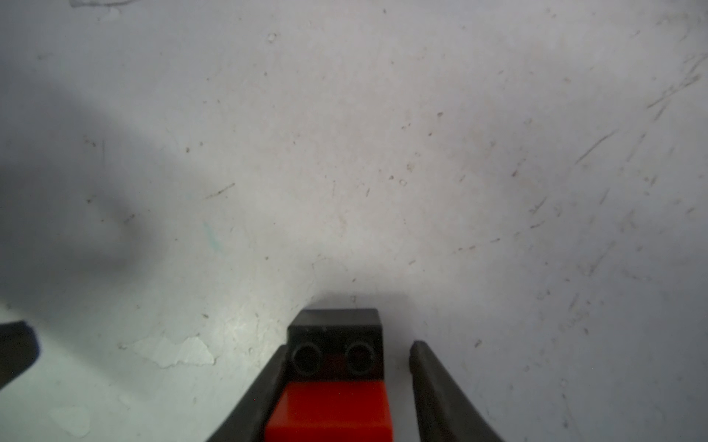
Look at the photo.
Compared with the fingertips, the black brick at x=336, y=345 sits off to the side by 5 mm left.
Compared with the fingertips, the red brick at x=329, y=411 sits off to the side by 6 mm left.
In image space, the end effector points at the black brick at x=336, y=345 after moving up.
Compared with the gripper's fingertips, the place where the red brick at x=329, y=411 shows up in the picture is lower.
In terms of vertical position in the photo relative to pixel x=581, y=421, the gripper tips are further up.
